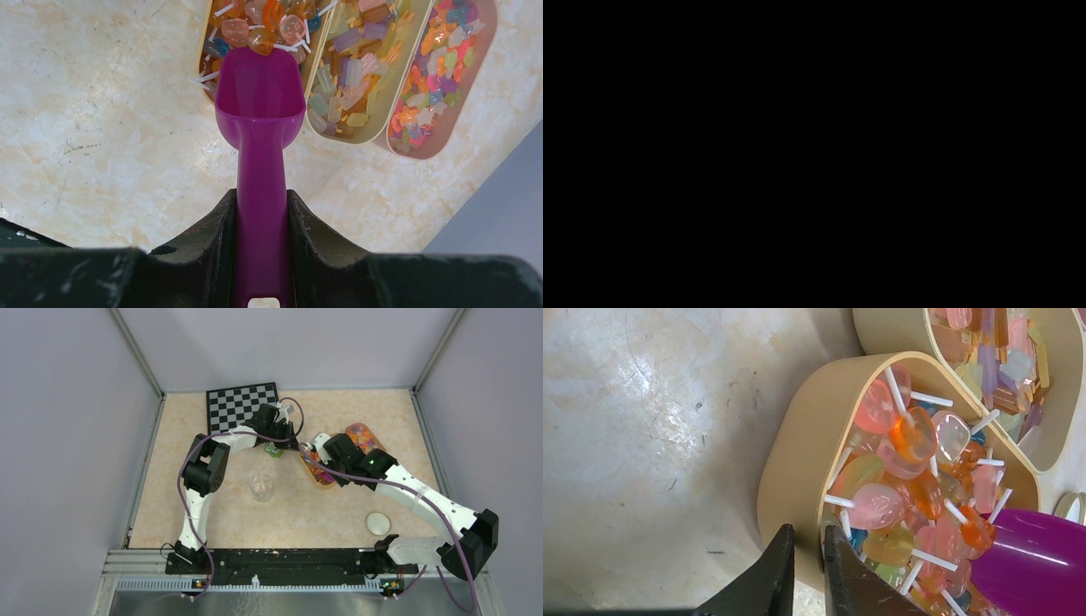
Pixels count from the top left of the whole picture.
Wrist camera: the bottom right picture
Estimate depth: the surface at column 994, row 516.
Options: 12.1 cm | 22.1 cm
22.1 cm
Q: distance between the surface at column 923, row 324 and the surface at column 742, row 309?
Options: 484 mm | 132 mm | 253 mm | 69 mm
69 mm
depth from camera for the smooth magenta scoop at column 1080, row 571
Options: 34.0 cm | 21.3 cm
21.3 cm
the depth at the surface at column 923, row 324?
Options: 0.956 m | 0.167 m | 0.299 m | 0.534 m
0.167 m
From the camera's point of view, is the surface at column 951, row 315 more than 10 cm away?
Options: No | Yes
Yes
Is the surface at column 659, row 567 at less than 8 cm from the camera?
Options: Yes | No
No
